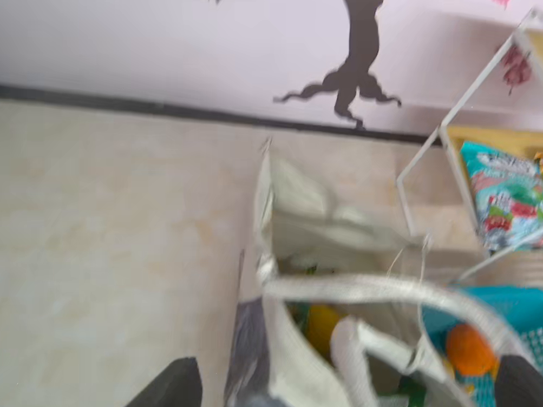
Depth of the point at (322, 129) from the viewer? 69.9 cm
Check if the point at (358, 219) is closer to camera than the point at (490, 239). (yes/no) Yes
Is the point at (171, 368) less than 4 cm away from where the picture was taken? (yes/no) No
